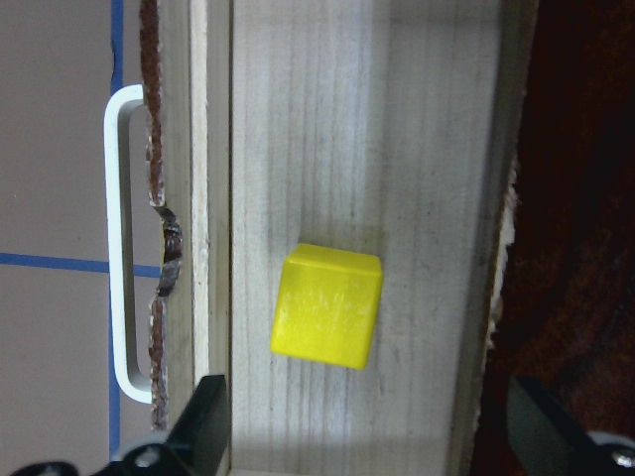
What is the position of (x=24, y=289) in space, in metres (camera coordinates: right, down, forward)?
(-0.260, 0.043, 0.403)

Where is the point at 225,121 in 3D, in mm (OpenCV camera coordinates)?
(-51, -64, 247)

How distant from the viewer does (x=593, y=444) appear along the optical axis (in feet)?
0.36

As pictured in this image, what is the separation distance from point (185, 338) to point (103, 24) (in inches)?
11.27

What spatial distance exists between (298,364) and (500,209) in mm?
155

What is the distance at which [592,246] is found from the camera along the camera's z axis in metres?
0.17

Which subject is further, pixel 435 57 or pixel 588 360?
pixel 435 57

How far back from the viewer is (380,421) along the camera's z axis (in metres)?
0.28

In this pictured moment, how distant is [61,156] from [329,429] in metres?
0.31

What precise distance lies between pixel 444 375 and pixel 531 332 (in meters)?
0.10

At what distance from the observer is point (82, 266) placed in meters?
0.40

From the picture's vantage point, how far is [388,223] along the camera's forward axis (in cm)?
26.0

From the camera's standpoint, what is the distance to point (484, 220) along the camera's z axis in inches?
10.12

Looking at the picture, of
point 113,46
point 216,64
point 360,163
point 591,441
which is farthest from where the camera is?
point 113,46

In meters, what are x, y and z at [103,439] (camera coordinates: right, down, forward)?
(-0.198, 0.183, 0.419)

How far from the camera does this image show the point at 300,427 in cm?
28.0

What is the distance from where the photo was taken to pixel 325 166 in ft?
0.84

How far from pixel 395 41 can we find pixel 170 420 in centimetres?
22.2

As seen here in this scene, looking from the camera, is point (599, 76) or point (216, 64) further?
point (216, 64)

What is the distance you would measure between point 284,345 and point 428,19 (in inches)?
7.29

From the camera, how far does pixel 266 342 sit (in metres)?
0.27

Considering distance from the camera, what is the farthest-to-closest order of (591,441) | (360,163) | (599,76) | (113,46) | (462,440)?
(113,46) > (360,163) > (462,440) > (599,76) > (591,441)

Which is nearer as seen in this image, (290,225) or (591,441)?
(591,441)
